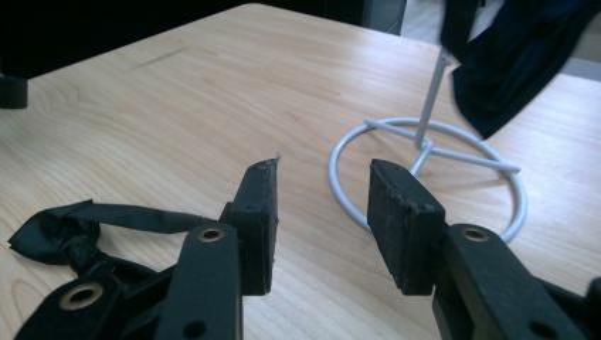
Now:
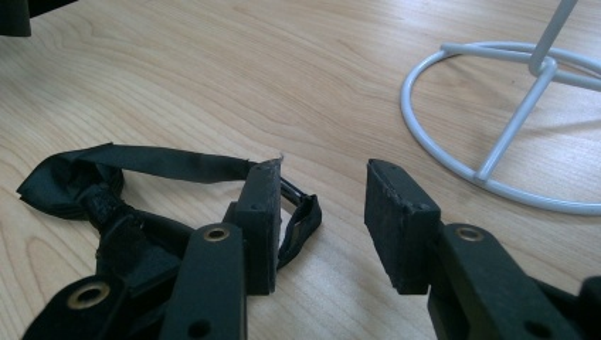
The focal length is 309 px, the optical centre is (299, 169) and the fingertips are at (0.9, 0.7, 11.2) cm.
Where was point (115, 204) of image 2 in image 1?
[92, 252]
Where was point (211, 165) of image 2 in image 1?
[173, 220]
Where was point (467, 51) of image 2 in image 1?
[379, 126]
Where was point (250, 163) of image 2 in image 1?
[202, 219]
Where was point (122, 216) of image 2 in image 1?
[98, 261]
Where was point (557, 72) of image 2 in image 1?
[433, 149]
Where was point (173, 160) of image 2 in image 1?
[142, 216]
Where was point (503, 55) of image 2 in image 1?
[400, 132]
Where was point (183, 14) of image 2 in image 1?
[159, 83]
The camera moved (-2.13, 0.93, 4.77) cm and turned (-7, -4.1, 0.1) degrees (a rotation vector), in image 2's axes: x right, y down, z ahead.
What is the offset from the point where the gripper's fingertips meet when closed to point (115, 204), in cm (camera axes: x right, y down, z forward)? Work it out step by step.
Same point in image 1: (92, 252)
Lens distortion: small
Corrected for the turn = (92, 252) rotated by (7, 4.1, -0.1) degrees = (127, 210)
Parallax in x = 127 - 115 = 12 px
Pixels from centre = 127 - 299 = -172 px
Depth = (focal length × move right - pixels from centre × move ahead) / parallax = (309 × (-2.13) - (-172) × 4.77) / 12 = (-658.17 - (-820.44)) / 12 = 162.27 / 12 = 13.5 cm
Right of the camera = (x - centre x) × depth / focal length = (115 - 299) × 13.5 / 309 = -8.0 cm
Down from the camera = (y - centre y) × depth / focal length = (204 - 169) × 13.5 / 309 = 1.5 cm
From the fingertips = (right, down, depth) - fingertips = (-8.0, 1.5, 13.5) - (0.9, 0.7, 11.2) = (-8.9, 0.8, 2.3) cm
Between the fingers? no
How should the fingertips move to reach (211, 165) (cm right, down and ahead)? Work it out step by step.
Same point in image 1: (173, 220)
Lens distortion: small, but the shift is too small to rely on once the turn is undone
Depth by eye ≈ 14.4 cm
Right of the camera = (x - centre x) × depth / focal length = (211 - 299) × 14.4 / 309 = -4.1 cm
Down from the camera = (y - centre y) × depth / focal length = (165 - 169) × 14.4 / 309 = -0.2 cm
From the fingertips = (right, down, depth) - fingertips = (-4.1, -0.2, 14.4) - (0.9, 0.7, 11.2) = (-5.0, -0.9, 3.2) cm
Between the fingers? no
